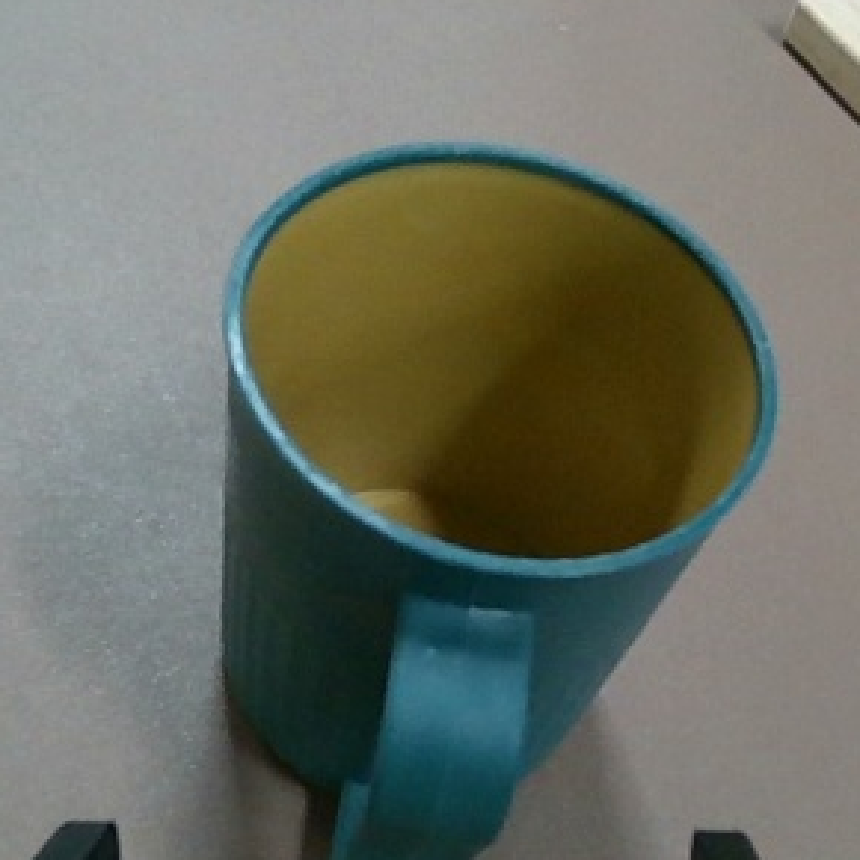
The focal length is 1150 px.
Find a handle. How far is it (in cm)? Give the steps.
Pixel: (425, 814)
Opposite edges: (374, 753), (510, 795)
Apparent span = √((510 - 374)² + (795 - 753)²) = 142 px
Actual span ≈ 1.8 cm
Distance from the camera = focal length × actual span / apparent span = 1150 × 1.8 / 142 = 14.6 cm
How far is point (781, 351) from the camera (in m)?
0.319
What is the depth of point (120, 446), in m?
0.256
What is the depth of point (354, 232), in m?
0.190
